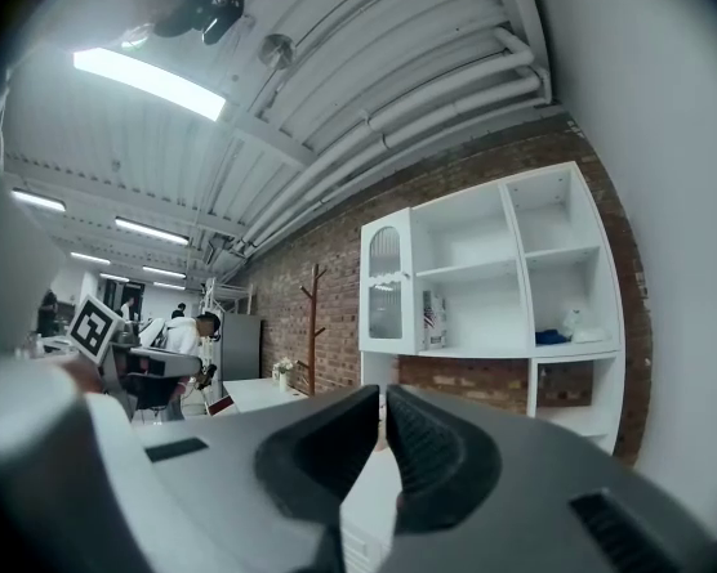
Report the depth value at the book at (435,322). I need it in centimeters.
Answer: about 78.4cm
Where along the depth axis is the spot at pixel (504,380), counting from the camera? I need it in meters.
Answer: about 0.683m
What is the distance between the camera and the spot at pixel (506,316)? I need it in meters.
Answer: about 0.679m
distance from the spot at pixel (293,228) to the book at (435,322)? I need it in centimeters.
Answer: about 218.2cm
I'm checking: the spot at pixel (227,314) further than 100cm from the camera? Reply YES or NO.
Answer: YES
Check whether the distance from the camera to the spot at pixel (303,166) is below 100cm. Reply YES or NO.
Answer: NO
